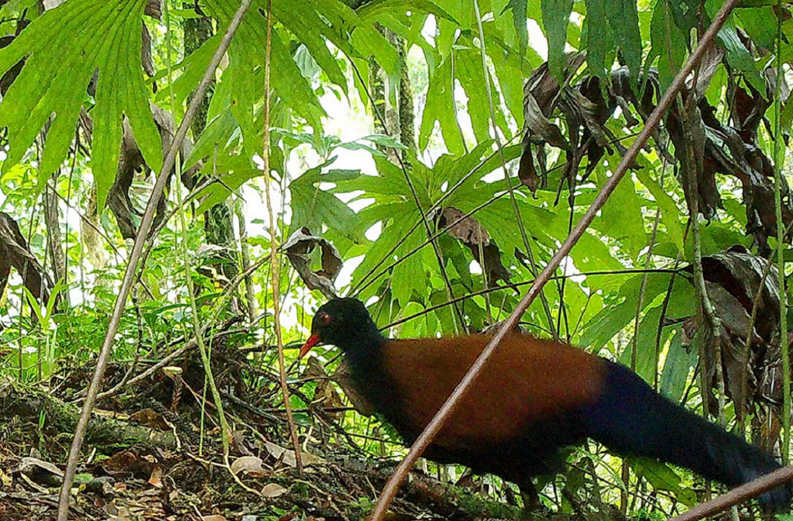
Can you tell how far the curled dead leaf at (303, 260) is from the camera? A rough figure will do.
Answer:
47 inches, roughly.
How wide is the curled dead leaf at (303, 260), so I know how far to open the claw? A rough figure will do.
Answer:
That'd be about 2 inches.
